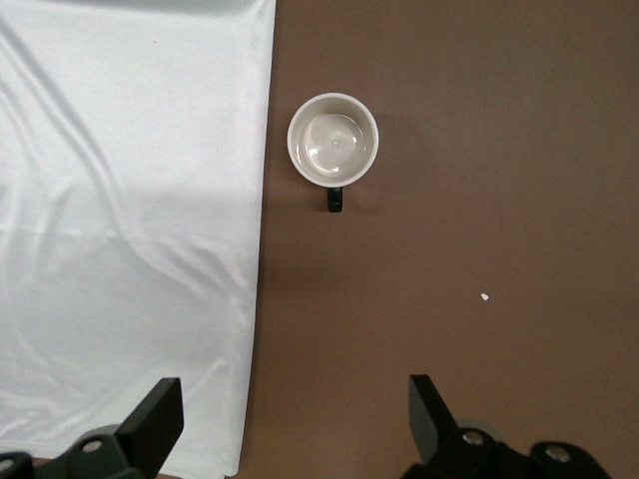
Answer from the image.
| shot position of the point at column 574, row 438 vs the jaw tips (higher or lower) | lower |
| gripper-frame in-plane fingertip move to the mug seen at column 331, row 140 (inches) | right by 1.0 / up by 5.8 |
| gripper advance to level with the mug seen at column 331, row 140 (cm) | 33.5 |
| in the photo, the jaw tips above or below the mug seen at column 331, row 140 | below |
